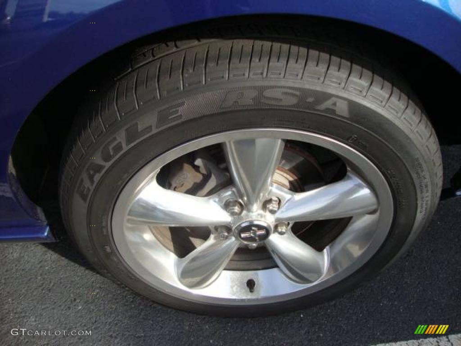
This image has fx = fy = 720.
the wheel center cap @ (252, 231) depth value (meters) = 1.34
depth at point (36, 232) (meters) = 1.34
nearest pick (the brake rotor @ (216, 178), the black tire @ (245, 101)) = black tire
